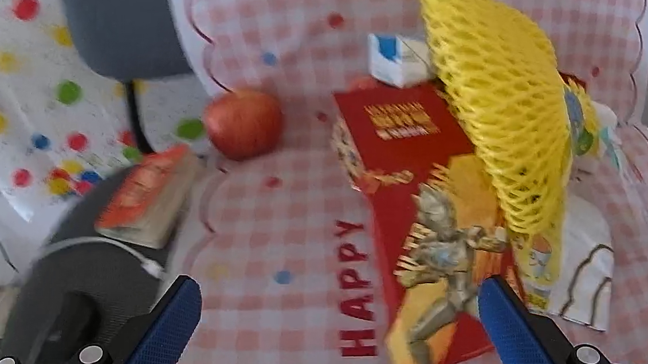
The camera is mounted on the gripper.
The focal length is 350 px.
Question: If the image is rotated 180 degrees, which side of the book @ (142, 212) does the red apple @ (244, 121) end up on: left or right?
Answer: left

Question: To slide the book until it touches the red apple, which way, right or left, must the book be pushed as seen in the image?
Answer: right

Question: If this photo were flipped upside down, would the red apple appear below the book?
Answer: yes

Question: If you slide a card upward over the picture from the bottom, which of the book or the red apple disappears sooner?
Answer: the book

